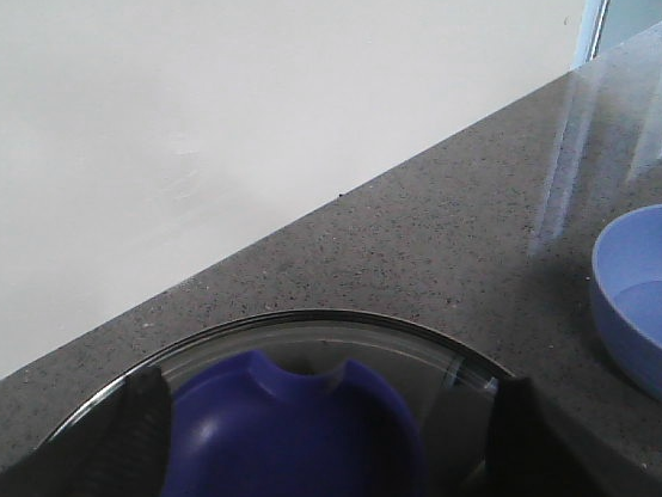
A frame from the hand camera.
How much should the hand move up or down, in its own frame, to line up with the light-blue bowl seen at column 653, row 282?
9.1 cm down
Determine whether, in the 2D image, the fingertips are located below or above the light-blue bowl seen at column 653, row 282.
below
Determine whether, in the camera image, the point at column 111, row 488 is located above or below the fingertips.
below
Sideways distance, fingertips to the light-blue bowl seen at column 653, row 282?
22.2 cm right
